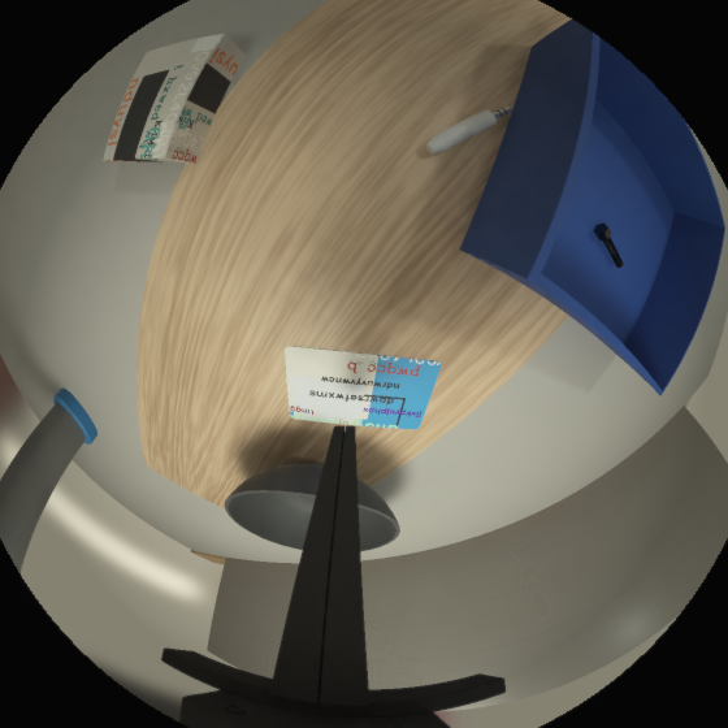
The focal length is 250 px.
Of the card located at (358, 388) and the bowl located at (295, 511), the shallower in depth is the card.
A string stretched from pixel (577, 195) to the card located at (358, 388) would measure 0.168 meters.
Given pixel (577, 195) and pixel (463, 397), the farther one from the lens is pixel (463, 397).
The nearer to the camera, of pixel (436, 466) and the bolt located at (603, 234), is the bolt located at (603, 234).
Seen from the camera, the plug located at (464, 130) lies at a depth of 0.065 meters.
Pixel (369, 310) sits 0.119 meters from the camera.
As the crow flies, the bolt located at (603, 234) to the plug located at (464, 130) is 0.092 meters.
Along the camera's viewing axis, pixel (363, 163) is 0.082 meters out.
